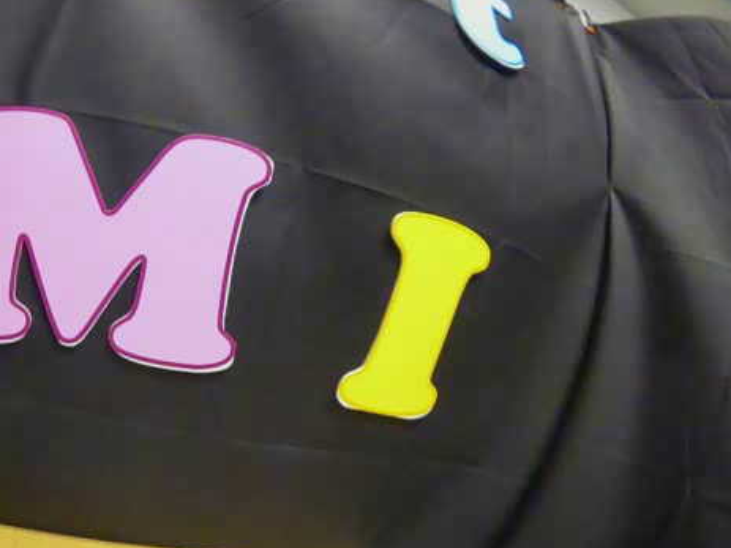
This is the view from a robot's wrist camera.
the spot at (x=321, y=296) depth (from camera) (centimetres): 63.1
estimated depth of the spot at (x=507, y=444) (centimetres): 82.5
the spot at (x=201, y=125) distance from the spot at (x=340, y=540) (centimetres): 69.8
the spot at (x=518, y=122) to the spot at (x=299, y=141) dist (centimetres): 42.6
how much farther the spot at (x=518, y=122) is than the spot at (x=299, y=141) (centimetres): 20.1
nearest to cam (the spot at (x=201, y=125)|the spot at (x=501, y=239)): spot at (x=201, y=125)
